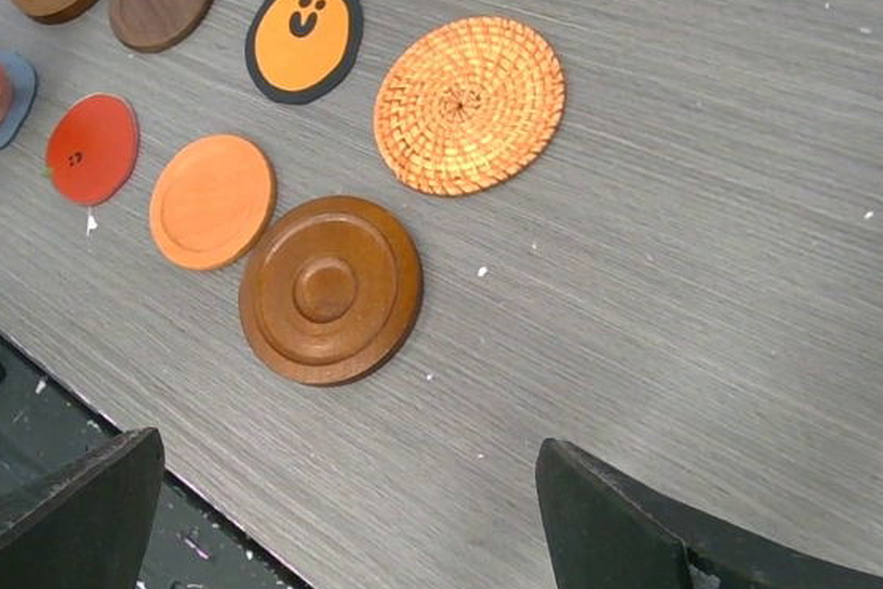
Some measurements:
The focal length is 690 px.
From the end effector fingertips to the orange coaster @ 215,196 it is 32.2 cm.
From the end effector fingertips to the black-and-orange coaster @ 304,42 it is 36.4 cm.
